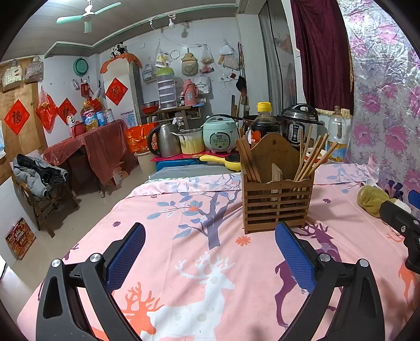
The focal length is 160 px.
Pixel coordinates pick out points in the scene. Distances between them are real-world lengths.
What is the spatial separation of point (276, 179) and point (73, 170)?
7.968ft

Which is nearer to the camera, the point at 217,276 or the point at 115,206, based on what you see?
the point at 217,276

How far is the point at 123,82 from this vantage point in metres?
1.78

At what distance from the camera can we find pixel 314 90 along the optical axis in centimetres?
79.8

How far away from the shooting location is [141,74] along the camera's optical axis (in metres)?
1.99

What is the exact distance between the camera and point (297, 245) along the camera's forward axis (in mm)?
76

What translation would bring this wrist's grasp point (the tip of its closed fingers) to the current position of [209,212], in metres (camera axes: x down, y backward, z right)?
(0.052, -0.276, -0.004)

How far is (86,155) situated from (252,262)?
1.68 meters

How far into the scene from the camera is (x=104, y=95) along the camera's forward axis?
2.06 meters

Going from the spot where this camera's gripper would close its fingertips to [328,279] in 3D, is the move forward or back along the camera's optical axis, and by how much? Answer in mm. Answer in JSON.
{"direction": "back", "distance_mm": 86}

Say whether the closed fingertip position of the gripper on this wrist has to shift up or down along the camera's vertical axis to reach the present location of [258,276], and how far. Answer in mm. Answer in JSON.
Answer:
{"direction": "down", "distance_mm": 124}

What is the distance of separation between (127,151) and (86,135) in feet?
2.73

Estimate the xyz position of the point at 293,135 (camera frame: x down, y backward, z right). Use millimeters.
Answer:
(-255, -827, 482)

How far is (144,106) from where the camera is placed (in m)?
1.84

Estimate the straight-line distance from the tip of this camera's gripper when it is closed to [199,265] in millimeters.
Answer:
173

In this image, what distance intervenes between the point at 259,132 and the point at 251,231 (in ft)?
0.72

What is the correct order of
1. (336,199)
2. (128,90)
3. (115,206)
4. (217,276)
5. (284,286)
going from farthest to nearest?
1. (128,90)
2. (115,206)
3. (336,199)
4. (217,276)
5. (284,286)

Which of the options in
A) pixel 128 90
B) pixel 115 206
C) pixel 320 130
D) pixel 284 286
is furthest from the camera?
pixel 128 90

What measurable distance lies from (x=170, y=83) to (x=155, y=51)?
2.667ft

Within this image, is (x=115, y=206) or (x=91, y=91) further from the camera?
(x=91, y=91)

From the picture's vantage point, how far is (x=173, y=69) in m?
1.98

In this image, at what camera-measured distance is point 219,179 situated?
0.58m

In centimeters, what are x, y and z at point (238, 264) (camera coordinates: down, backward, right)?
(14.9, -24.9, 4.9)

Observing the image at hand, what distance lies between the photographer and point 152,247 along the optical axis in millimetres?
301

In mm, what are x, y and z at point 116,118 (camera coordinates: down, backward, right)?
(-919, -2055, -1446)

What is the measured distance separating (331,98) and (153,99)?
2.37 meters

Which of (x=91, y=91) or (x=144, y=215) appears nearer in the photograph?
(x=144, y=215)
